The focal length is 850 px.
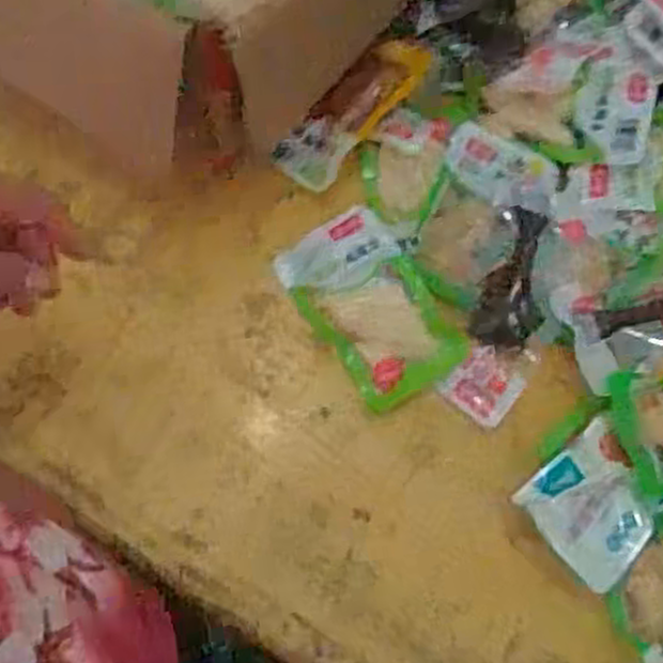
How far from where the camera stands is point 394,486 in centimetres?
56.0

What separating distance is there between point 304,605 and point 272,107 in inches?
13.36

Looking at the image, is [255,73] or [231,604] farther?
[255,73]

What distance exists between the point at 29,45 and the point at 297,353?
0.274 meters

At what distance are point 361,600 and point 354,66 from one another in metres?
0.378

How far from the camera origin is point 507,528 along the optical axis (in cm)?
54.2

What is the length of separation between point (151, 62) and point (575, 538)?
1.372 feet

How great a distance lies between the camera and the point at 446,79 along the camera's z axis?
64.7cm

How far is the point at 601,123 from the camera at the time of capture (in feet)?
1.923

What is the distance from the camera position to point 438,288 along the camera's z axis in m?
0.587

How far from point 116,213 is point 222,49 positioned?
0.139 m

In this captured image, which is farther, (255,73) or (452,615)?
(255,73)

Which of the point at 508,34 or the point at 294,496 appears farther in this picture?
the point at 508,34

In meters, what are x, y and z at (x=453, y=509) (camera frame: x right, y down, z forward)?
(0.078, 0.113, 0.551)

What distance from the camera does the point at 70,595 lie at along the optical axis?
1.499 ft

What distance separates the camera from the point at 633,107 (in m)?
0.581

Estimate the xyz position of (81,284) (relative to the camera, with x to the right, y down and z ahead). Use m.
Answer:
(-0.174, -0.033, 0.601)

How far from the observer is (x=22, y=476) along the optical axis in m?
0.553

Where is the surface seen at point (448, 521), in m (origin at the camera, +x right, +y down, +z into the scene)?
(0.074, 0.120, 0.549)

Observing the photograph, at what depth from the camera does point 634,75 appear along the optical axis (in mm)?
593

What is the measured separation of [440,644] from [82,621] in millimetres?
214
